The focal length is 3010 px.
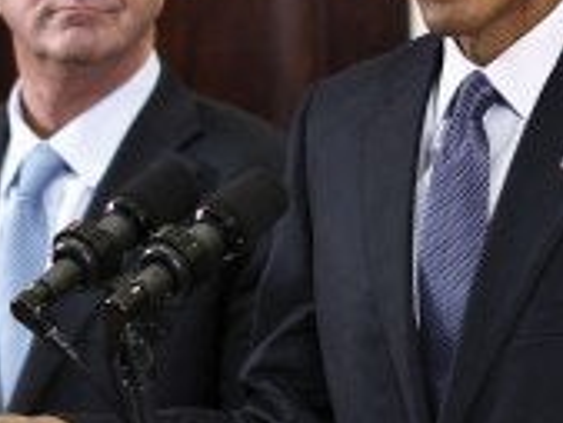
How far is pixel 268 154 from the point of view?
373 cm

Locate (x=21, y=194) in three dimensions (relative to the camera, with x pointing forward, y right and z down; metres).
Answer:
(3.74, -0.32, -0.02)

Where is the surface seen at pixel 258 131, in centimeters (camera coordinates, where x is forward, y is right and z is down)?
(378, -3, -10)

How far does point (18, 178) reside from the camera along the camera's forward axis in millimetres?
3743

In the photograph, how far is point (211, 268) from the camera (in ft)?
8.38

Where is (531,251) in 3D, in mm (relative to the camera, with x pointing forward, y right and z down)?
(2907, 241, 39)

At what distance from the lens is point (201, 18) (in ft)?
17.0

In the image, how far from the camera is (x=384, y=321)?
297 cm

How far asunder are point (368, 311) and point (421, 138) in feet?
0.64

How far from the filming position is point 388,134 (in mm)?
3062

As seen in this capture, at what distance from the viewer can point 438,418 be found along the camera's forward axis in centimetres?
294

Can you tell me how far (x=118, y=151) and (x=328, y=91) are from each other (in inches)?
22.9

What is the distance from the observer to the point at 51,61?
3.75 meters

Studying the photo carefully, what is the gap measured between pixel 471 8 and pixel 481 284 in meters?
0.28

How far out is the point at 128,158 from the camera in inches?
146

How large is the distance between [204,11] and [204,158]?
151 centimetres
